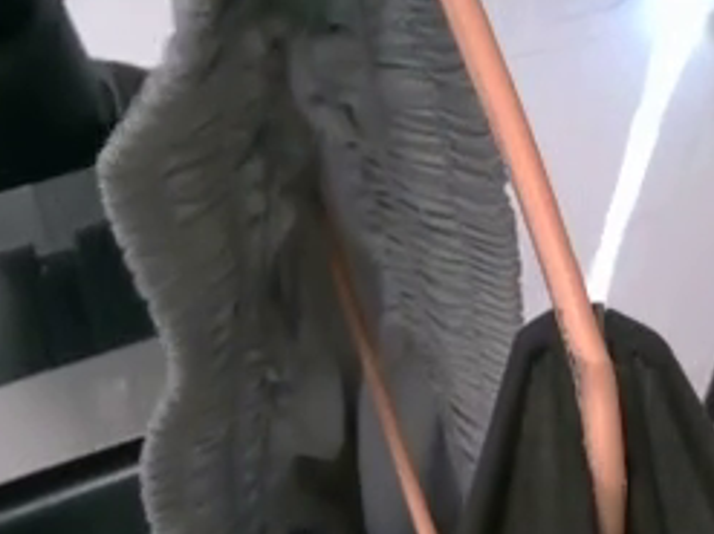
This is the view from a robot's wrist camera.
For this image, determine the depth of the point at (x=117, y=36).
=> 1913 mm
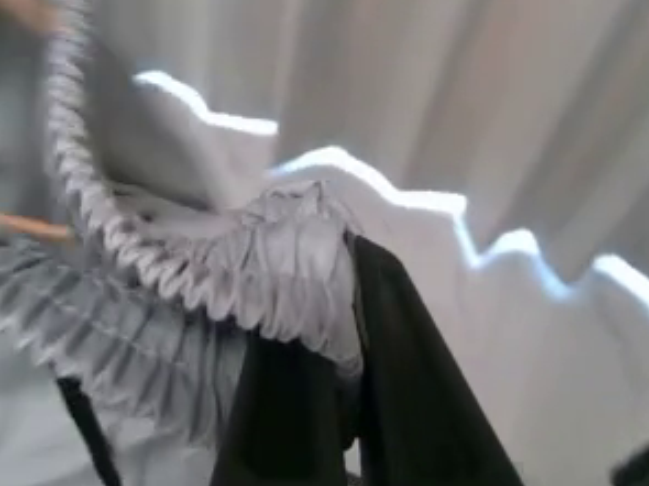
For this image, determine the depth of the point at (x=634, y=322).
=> 1339 mm
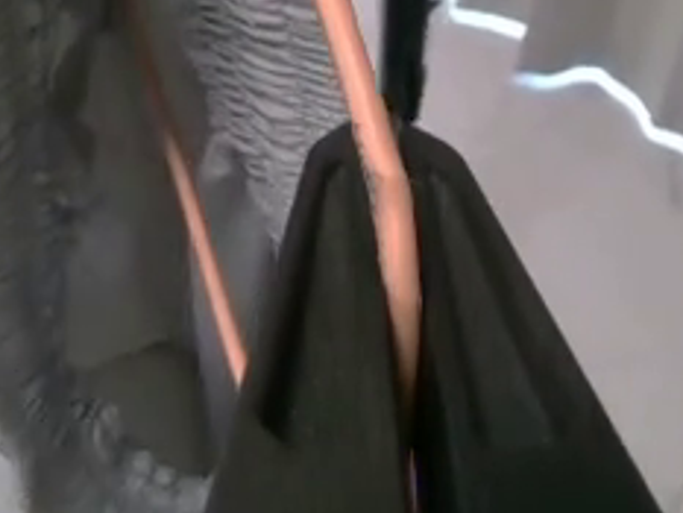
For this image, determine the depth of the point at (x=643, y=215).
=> 1445 mm
